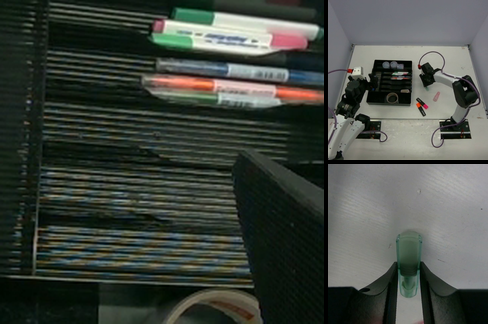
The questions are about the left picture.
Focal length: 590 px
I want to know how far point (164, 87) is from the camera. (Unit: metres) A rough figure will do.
Maybe 0.42 metres.
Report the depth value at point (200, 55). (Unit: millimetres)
Maybe 442 millimetres.
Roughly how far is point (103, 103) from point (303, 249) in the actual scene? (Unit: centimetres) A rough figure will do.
Estimated: 31 centimetres.
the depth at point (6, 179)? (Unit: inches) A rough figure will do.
15 inches, roughly.
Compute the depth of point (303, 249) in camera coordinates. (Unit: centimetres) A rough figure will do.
11 centimetres, roughly.
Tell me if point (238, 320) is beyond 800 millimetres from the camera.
No
